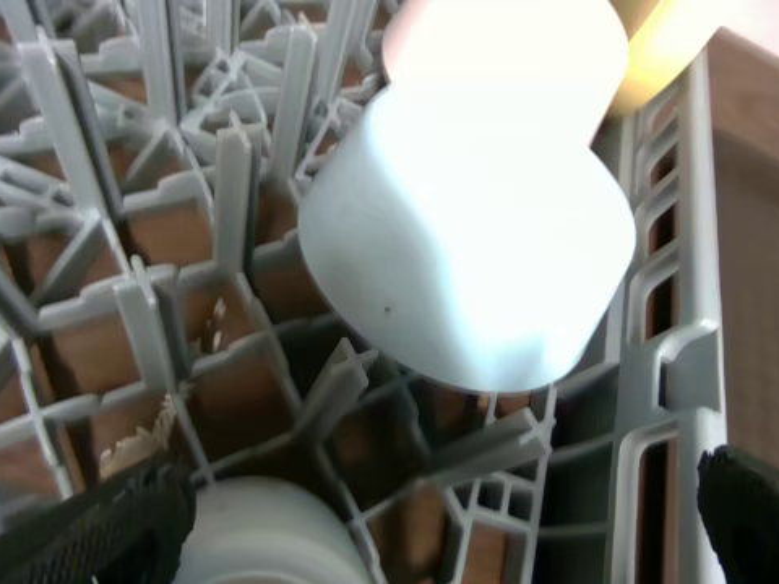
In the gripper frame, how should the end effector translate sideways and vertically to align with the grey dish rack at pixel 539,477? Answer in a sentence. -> Aligning the claw with the grey dish rack at pixel 539,477 in the gripper's frame takes 4.2 cm right and 9.4 cm down.
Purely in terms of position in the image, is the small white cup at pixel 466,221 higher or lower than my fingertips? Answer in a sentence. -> The small white cup at pixel 466,221 is higher in the image.
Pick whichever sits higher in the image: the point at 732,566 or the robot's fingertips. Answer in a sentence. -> The robot's fingertips are higher in the image.
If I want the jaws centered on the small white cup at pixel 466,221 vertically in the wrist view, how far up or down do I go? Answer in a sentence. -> In the wrist view, the vertical jog that puts the tool tip in line with the small white cup at pixel 466,221 is 2.7 cm up.
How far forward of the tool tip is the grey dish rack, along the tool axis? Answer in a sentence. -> The grey dish rack lies ahead of the gripper tips, along the gripper axis, by 9.3 cm.
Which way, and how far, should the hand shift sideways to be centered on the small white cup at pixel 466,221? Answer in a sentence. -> Seen from the wrist camera, the small white cup at pixel 466,221 is offset from the fingertips by 0.8 cm right.
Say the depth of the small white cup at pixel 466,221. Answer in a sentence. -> Seen from the camera, the small white cup at pixel 466,221 lies at a depth of 14.2 cm.
